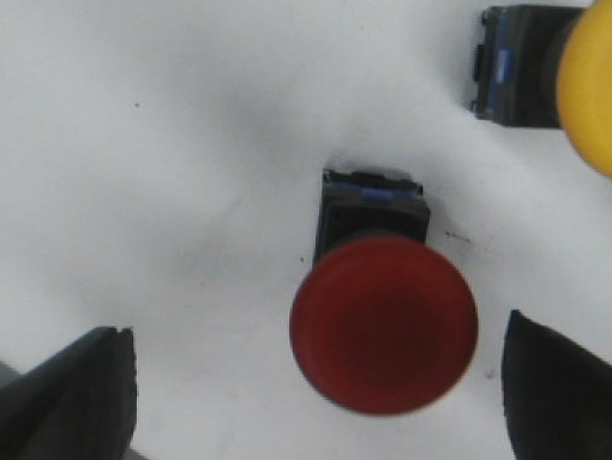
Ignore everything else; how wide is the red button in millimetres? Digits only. 38
